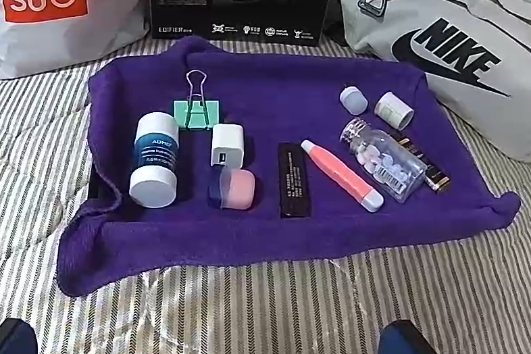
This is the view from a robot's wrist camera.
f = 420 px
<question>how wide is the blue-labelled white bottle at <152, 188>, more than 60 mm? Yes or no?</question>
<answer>no</answer>
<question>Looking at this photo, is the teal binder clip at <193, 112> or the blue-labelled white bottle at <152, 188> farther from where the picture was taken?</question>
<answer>teal binder clip</answer>
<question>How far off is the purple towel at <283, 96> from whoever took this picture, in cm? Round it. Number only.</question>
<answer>41</answer>
